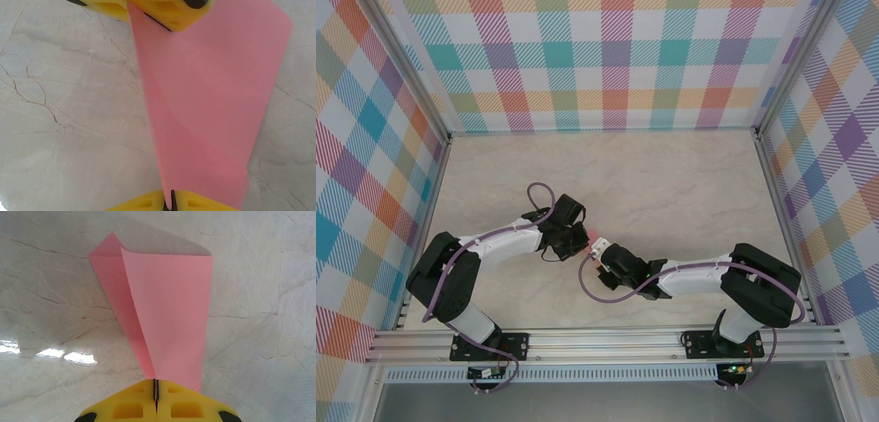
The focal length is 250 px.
- How much does the wrist need to advance for the fingertips to be even with the paper at (215, 80)? Roughly is fine. Write numbers in words.
- Six centimetres
- Point the gripper at the paper at (215, 80): going by the camera picture, up or down?
- Up
- Is the gripper more to the left than the paper at (215, 80) is?
- Yes
